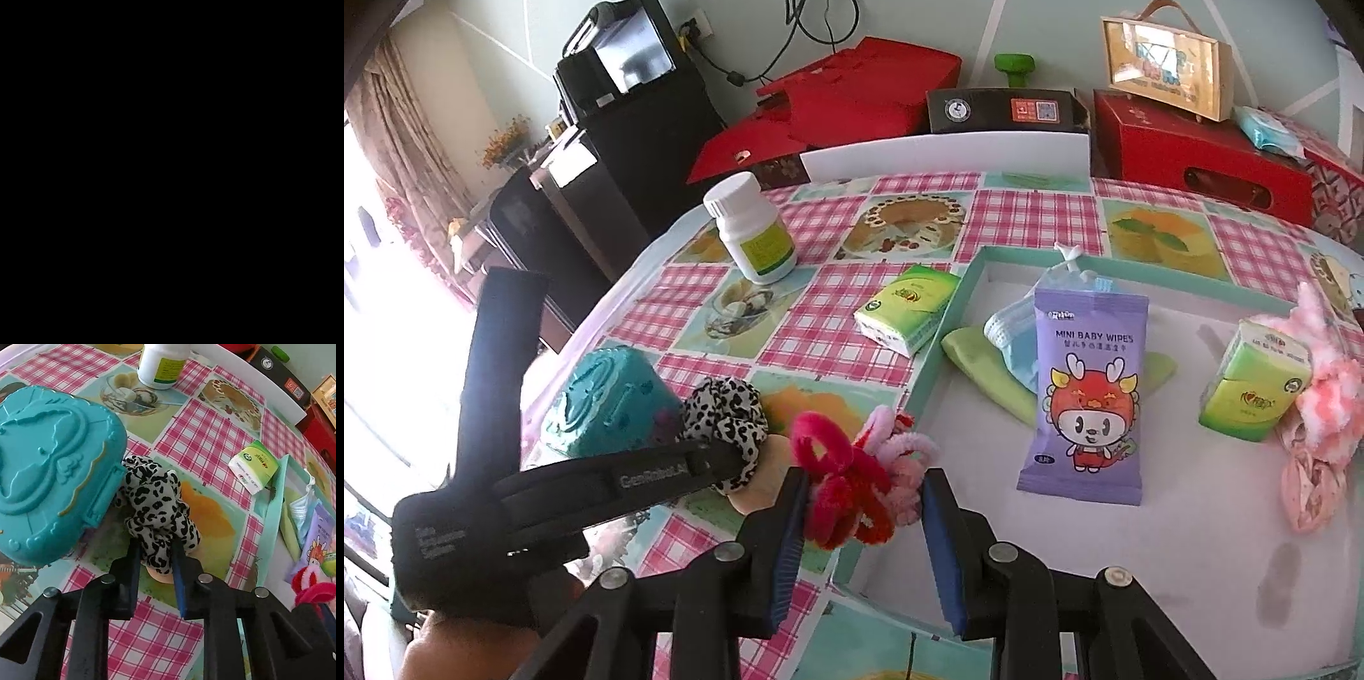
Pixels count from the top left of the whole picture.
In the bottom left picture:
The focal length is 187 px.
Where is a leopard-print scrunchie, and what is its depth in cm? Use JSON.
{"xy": [154, 499], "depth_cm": 11.4}
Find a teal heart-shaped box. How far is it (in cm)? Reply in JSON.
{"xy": [32, 493], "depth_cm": 5.5}
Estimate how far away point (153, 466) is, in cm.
12.7
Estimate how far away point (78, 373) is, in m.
0.195
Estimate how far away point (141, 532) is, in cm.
11.2
